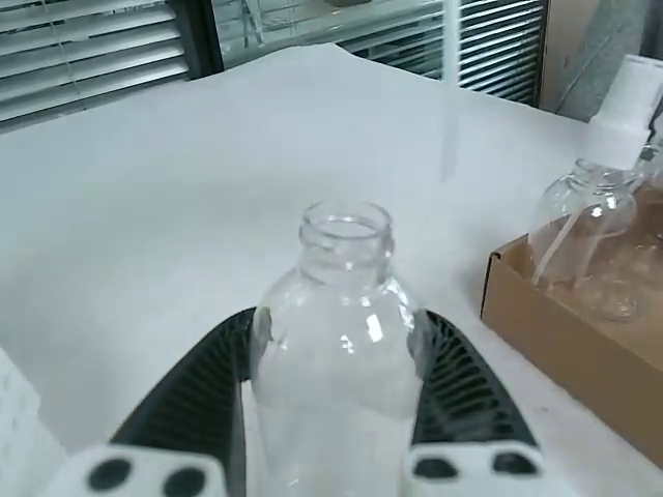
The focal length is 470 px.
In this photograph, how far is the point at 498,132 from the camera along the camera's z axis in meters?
0.482

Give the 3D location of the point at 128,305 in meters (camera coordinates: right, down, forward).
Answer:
(-0.136, 0.037, 0.299)

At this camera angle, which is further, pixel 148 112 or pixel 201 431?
pixel 148 112

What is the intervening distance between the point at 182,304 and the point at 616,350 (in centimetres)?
24.0

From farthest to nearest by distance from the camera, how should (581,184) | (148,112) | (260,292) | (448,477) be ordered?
1. (148,112)
2. (260,292)
3. (581,184)
4. (448,477)

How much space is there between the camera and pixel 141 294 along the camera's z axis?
1.007ft

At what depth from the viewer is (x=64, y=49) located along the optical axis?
1.961 ft

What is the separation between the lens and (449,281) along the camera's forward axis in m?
0.307

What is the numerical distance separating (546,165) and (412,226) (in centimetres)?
15.2

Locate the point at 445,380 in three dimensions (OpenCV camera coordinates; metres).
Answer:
(0.022, 0.028, 0.101)

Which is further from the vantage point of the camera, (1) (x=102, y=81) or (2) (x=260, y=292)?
(1) (x=102, y=81)

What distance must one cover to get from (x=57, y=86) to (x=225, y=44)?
0.239 m

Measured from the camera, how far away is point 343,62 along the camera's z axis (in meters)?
0.722

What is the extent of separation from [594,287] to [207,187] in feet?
1.032

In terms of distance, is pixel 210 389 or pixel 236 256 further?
pixel 236 256

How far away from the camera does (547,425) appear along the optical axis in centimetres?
22.2

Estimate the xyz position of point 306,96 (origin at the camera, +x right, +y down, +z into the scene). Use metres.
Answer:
(-0.047, -0.196, 0.603)

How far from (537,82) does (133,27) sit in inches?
32.02

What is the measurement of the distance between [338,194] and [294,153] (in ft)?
0.306

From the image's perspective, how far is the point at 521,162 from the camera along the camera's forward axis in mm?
426

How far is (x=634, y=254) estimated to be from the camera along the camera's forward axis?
297mm

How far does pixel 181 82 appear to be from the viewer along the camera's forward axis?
681 mm

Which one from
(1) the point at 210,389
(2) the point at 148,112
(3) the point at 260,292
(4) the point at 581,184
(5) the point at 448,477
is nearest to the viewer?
(5) the point at 448,477
